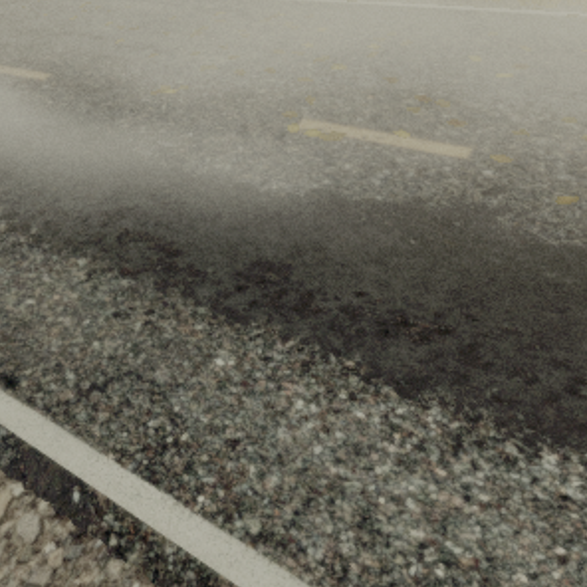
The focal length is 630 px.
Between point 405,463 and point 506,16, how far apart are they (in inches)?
246

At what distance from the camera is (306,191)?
5147 mm

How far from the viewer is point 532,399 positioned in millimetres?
3772

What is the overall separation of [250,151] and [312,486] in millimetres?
3110

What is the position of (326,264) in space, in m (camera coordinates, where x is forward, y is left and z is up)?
(4.53, -0.20, 0.22)

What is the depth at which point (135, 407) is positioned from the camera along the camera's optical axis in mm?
3793

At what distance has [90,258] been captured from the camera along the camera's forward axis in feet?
15.4

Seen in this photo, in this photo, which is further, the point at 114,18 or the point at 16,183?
the point at 114,18

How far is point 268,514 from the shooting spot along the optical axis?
3372mm

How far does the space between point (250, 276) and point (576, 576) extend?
7.50ft

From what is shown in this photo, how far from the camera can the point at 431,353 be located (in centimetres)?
399

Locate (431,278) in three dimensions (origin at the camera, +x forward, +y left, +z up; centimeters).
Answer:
(440, -84, 13)

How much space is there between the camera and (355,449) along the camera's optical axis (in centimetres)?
359

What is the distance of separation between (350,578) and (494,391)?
49.7 inches

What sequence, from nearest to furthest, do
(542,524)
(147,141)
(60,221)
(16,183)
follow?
(542,524)
(60,221)
(16,183)
(147,141)

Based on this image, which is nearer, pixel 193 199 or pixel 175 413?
pixel 175 413

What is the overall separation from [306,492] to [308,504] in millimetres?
58

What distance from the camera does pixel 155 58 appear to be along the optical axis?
24.2 feet

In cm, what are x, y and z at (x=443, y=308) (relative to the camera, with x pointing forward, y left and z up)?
(422, -87, -5)

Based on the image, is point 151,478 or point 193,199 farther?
point 193,199

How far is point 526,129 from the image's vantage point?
5647 mm

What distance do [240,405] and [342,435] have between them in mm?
564

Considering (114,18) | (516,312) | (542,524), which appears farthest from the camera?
(114,18)
